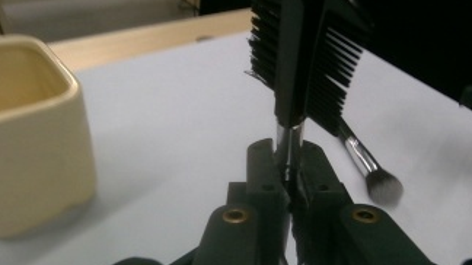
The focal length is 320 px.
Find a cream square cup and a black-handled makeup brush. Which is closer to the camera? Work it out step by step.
Cream square cup: pixel (9, 131), depth ≈ 17.0 cm
Black-handled makeup brush: pixel (367, 166), depth ≈ 34.8 cm
Compare the depths: 17.0 < 34.8
Closer: cream square cup
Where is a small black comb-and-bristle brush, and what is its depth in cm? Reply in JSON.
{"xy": [306, 44], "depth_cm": 7.0}
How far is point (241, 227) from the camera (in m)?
0.067
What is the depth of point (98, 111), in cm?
33.3
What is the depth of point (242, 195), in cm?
8.5
